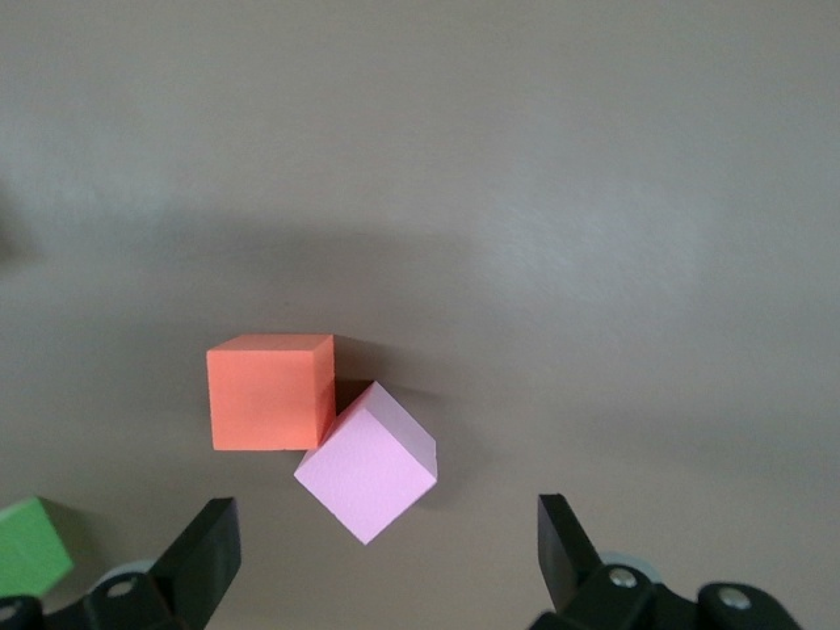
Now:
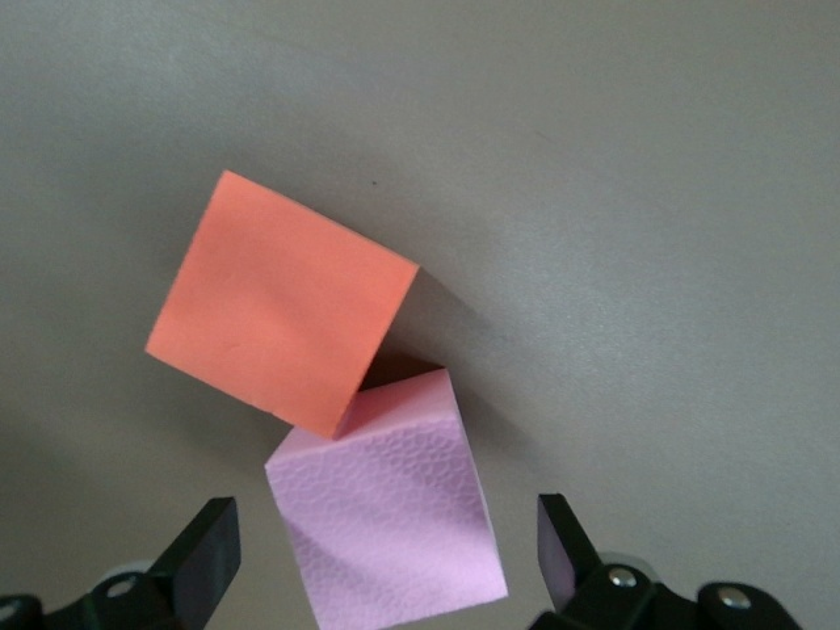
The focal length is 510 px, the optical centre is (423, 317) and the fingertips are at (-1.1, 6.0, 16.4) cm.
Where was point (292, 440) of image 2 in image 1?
[303, 457]
